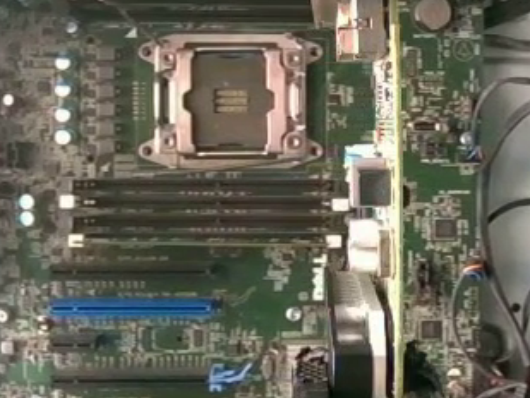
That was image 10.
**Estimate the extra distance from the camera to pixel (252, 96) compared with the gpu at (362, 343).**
24.6 cm

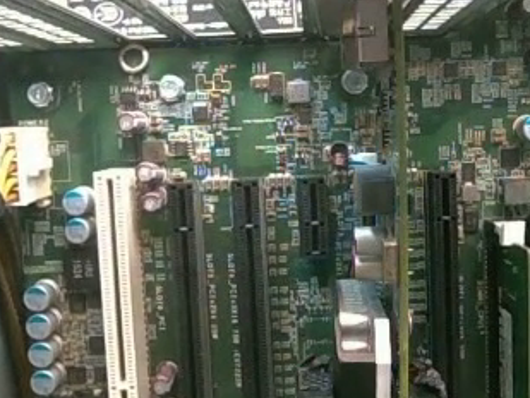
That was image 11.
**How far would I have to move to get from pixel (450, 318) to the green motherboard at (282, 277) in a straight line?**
5.6 cm

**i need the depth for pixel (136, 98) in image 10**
38.7 cm

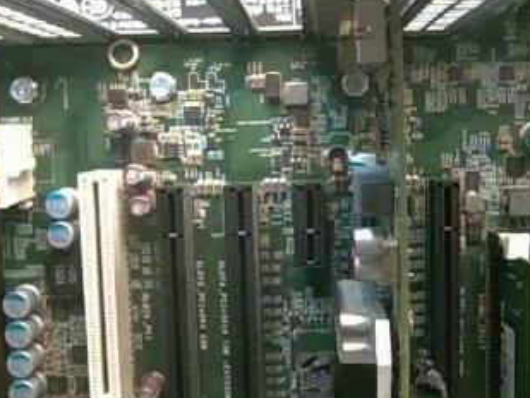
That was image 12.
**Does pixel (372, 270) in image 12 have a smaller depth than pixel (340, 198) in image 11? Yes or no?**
Yes

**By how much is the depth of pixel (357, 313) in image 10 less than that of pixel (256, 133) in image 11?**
7.5 cm

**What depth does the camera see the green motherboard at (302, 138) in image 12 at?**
20.6 cm

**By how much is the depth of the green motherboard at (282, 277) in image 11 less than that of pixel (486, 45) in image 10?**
16.3 cm

